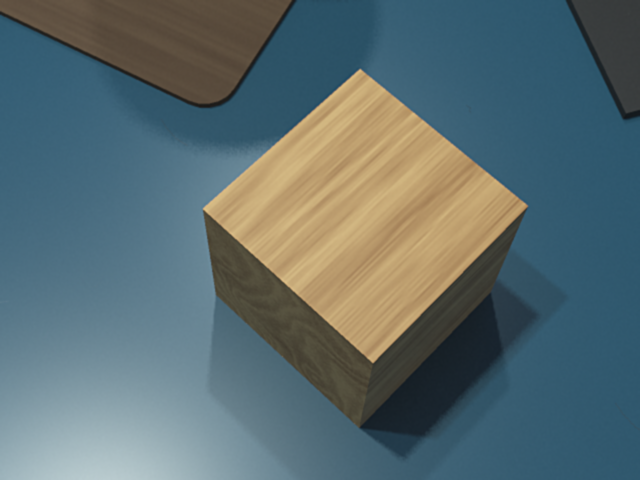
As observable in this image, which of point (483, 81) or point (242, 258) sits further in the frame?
point (483, 81)

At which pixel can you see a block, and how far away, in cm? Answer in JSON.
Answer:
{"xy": [359, 244], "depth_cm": 27.6}

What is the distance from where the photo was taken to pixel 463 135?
1.162 feet

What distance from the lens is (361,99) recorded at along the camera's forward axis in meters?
0.293

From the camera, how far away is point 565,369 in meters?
0.324

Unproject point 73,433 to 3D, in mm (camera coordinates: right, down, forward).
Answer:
(-67, 53, 312)

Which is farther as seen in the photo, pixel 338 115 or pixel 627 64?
pixel 627 64

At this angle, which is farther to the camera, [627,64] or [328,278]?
[627,64]

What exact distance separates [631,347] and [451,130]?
0.280 feet

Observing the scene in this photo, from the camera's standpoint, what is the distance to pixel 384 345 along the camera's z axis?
0.871 feet

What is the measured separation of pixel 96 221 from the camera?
0.339 metres

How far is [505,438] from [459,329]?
3.4 centimetres

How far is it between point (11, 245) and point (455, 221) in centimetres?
13.5

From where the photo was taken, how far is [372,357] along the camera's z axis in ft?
0.867

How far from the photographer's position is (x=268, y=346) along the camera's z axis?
32.4 centimetres

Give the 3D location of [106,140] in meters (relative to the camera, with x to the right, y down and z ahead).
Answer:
(-0.065, -0.030, 0.350)

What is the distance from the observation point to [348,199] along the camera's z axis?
0.922ft
